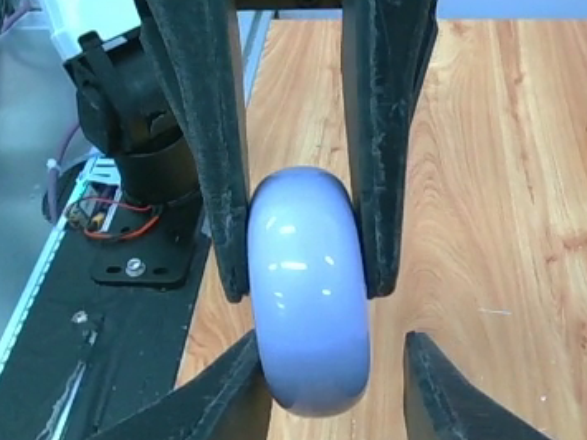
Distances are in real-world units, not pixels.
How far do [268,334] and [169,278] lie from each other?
14.88 inches

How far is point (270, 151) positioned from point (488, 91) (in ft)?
0.706

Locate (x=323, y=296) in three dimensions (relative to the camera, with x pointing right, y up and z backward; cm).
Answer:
(0.5, -1.3, -10.6)

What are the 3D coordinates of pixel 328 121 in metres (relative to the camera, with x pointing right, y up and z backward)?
(0.033, 0.089, -0.594)

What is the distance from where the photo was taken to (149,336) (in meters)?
0.450

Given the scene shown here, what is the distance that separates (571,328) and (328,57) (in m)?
0.379

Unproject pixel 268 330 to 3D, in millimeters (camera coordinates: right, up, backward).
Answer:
(-4, -19, -110)

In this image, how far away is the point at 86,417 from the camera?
41.1 centimetres

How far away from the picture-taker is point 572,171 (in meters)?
0.518

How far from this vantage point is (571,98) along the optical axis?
58.3cm

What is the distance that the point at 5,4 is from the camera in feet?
2.480

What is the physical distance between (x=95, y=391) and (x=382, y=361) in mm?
187

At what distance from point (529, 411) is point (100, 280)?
1.029 ft

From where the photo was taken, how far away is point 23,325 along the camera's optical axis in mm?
468

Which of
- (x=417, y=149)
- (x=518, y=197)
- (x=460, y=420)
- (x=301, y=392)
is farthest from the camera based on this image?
(x=417, y=149)

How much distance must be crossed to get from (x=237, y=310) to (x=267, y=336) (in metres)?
0.353

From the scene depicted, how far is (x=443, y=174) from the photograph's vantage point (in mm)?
531

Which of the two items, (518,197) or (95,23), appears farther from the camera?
(518,197)

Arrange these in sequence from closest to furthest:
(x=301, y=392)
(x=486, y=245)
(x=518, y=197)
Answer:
(x=301, y=392)
(x=486, y=245)
(x=518, y=197)

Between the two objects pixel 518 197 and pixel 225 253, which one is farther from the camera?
pixel 518 197

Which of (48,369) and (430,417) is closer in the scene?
(430,417)

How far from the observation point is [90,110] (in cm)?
43.7

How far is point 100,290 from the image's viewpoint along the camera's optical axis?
0.482 m
